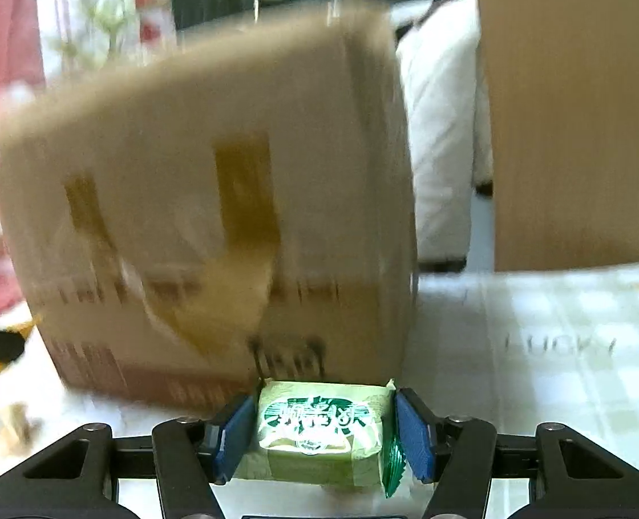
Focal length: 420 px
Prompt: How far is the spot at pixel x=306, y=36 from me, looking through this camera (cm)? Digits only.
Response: 16.6

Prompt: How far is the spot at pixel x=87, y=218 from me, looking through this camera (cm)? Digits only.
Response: 23.3

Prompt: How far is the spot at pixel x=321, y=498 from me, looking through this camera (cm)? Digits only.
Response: 17.3

